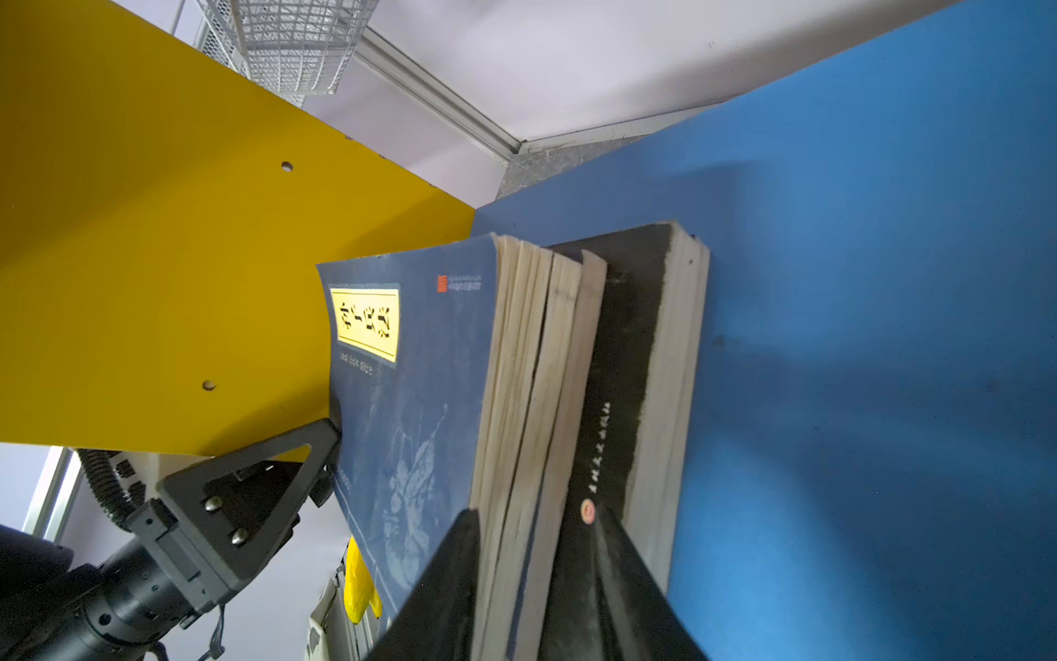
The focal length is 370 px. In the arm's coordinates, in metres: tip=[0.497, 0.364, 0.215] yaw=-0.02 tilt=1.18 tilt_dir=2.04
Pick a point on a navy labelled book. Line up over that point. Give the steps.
Navy labelled book: at (490, 338)
Spot straight below the gripper: (652, 529)
Error right in the image ≈ 0.004 m
Error up in the image ≈ 0.043 m
Image right, in the arm's axes = (cos(yaw), sin(yaw)) = (cos(-0.02), sin(-0.02)) = (1.000, -0.020)
Image up, in the arm's axes = (-sin(yaw), cos(yaw)) = (0.020, 1.000)
Move = error right * image right + error up * image up = 0.004 * (1.000, -0.020) + 0.043 * (0.020, 1.000) = (0.005, 0.043) m
Target = tip + move = (0.497, 0.364) + (0.005, 0.043) = (0.502, 0.407) m
Length of the move = sqrt(0.005^2 + 0.043^2) = 0.043 m
Lined up already (within 0.02 m)? 0.043 >= 0.02, so no
